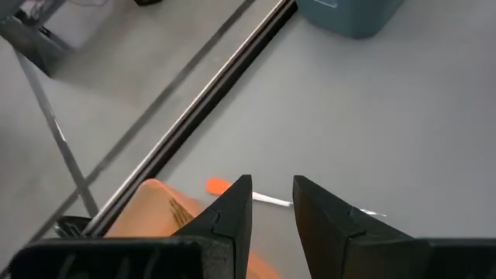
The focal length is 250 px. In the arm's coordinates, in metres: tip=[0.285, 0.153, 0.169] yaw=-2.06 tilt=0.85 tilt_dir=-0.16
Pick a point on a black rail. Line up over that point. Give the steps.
Black rail: at (209, 92)
Where the gripper would land: (318, 227)
Error right in the picture ≈ -0.128 m
Error up in the picture ≈ 0.186 m
Picture right, in the arm's axes = (cos(yaw), sin(yaw)) = (cos(-2.06), sin(-2.06)) = (-0.470, -0.883)
Picture up, in the arm's axes = (-sin(yaw), cos(yaw)) = (0.883, -0.470)
Move = error right × picture right + error up × picture up = -0.128 × (-0.470, -0.883) + 0.186 × (0.883, -0.470) = (0.224, 0.026) m
New position = tip + move = (0.285, 0.153) + (0.224, 0.026) = (0.509, 0.179) m
Distance to move = √(0.224² + 0.026²) = 0.226 m
Already lined up (within 0.02 m)? 0.226 ≥ 0.02, so no
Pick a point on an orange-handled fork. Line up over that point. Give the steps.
Orange-handled fork: at (266, 199)
Where the gripper would land: (318, 227)
Error right in the picture ≈ -0.053 m
Error up in the picture ≈ 0.032 m
Picture right, in the arm's axes = (cos(yaw), sin(yaw)) = (cos(-2.06), sin(-2.06)) = (-0.470, -0.883)
Picture up, in the arm's axes = (-sin(yaw), cos(yaw)) = (0.883, -0.470)
Move = error right × picture right + error up × picture up = -0.053 × (-0.470, -0.883) + 0.032 × (0.883, -0.470) = (0.053, 0.032) m
New position = tip + move = (0.285, 0.153) + (0.053, 0.032) = (0.338, 0.185) m
Distance to move = √(0.053² + 0.032²) = 0.062 m
Already lined up (within 0.02 m)? 0.062 ≥ 0.02, so no
